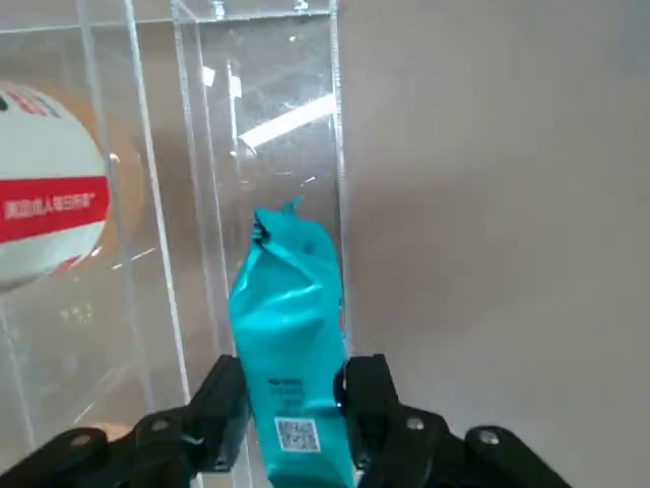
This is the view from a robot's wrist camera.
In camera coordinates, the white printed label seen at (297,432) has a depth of 5 in.
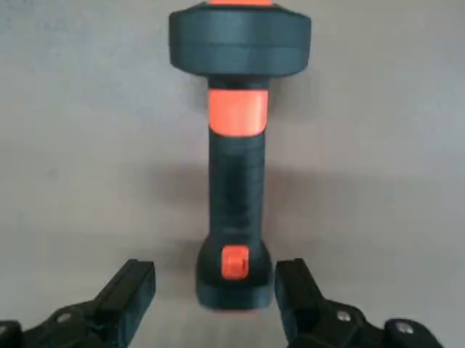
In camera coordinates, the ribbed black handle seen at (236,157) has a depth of 6 in.
